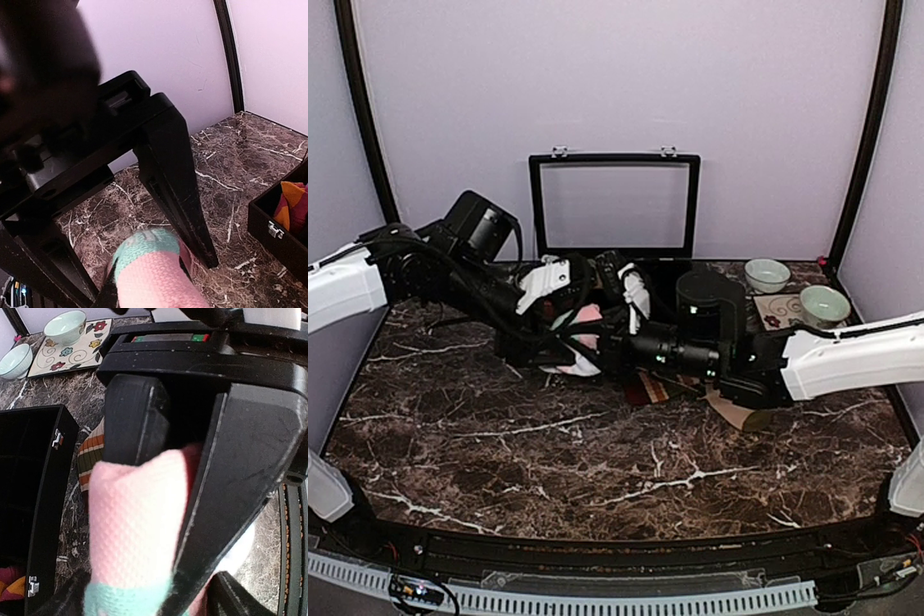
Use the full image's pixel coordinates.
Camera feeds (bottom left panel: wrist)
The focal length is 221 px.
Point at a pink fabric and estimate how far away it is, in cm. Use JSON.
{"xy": [134, 526], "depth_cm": 5.1}
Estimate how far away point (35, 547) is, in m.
0.262
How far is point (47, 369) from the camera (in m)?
0.475
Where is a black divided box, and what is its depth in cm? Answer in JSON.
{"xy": [48, 500], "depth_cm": 30.7}
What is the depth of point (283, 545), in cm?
28.7
